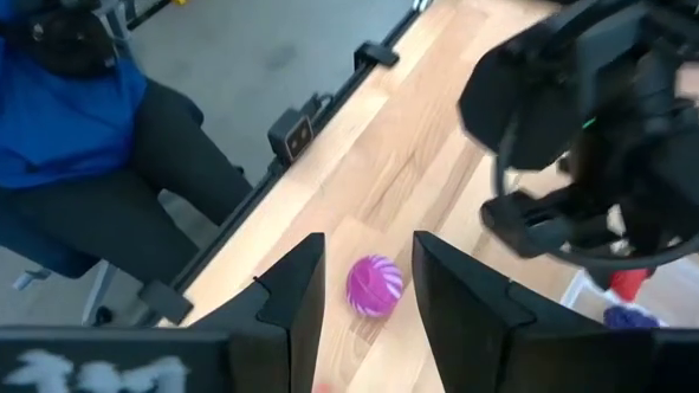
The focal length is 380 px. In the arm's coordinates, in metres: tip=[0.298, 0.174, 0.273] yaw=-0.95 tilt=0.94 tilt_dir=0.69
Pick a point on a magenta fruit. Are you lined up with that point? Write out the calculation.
Magenta fruit: at (373, 284)
Where the gripper would land if it went straight down: (370, 370)
Error right in the image ≈ 0.006 m
Error up in the image ≈ 0.063 m
Image right, in the arm's axes = (cos(yaw), sin(yaw)) = (cos(-0.95), sin(-0.95)) = (0.582, -0.813)
Image up, in the arm's axes = (-sin(yaw), cos(yaw)) = (0.813, 0.582)
Move = error right · image right + error up · image up = 0.006 · (0.582, -0.813) + 0.063 · (0.813, 0.582) = (0.055, 0.032) m
New position = tip + move = (0.298, 0.174) + (0.055, 0.032) = (0.353, 0.206) m
Distance to move = √(0.055² + 0.032²) = 0.064 m
Lined up (within 0.02 m)? 0.064 ≥ 0.02, so no
